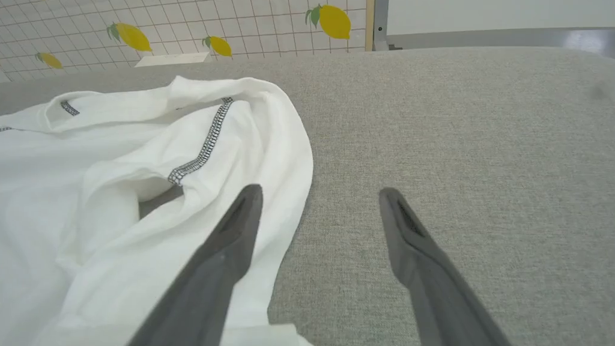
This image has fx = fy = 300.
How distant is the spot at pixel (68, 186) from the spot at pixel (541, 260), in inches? 12.7 inches
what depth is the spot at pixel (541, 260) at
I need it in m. 0.162 meters
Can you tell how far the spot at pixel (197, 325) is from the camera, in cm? 6.5 centimeters
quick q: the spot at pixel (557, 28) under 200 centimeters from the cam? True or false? True
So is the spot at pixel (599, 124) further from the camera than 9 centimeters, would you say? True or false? True
